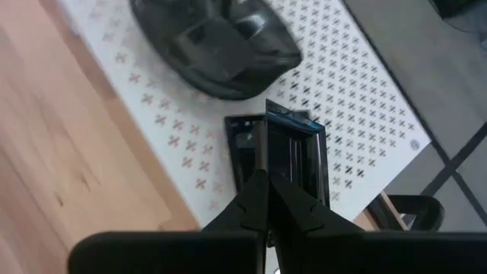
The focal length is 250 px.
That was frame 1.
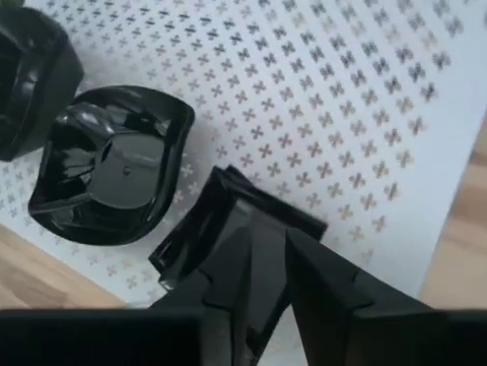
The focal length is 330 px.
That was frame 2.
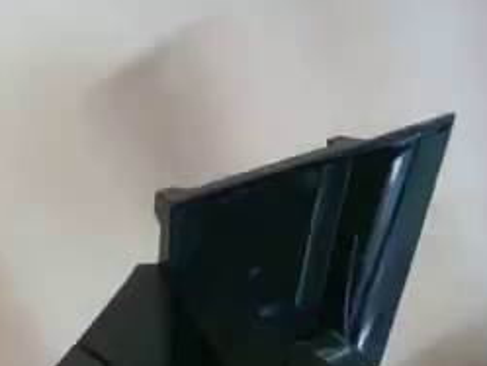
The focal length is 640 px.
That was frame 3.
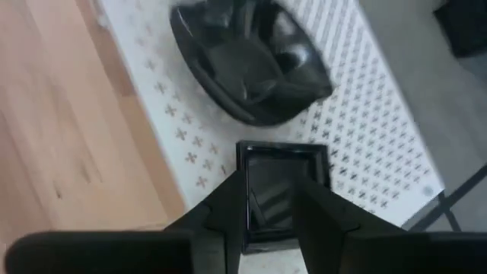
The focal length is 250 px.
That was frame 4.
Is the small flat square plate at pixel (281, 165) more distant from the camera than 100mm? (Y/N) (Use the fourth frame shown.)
Y
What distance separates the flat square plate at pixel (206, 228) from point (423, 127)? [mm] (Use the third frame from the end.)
108mm
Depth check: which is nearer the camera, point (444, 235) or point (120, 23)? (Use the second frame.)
point (120, 23)
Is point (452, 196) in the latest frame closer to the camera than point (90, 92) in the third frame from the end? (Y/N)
N
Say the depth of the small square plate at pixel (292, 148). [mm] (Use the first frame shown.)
160mm
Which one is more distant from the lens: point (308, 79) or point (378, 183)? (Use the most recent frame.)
point (378, 183)
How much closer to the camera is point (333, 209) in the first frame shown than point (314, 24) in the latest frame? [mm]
28mm
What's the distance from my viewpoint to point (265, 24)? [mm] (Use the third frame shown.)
180mm
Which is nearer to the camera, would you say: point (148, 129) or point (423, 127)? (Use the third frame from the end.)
point (423, 127)
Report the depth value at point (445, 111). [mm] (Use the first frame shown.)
1701mm
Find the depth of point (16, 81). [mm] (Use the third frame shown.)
151mm
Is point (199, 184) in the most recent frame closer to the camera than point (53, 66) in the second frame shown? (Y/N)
Y
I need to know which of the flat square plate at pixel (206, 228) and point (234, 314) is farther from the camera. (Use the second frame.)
the flat square plate at pixel (206, 228)
